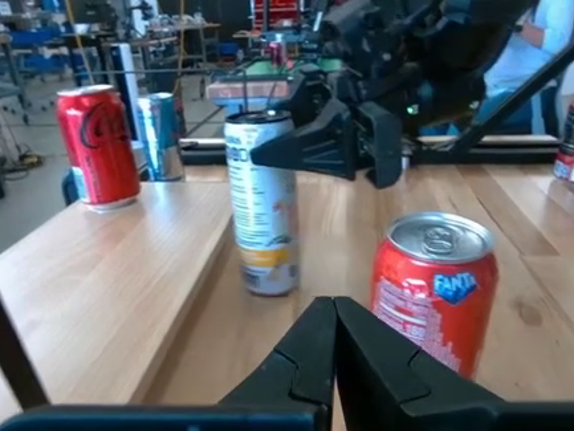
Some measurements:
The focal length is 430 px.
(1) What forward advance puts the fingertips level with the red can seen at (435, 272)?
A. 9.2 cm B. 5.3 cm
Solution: A.
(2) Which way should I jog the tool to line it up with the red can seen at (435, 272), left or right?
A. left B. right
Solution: B.
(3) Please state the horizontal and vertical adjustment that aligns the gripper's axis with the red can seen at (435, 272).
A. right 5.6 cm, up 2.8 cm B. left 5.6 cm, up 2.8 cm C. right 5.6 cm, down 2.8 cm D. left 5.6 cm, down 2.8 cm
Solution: C.
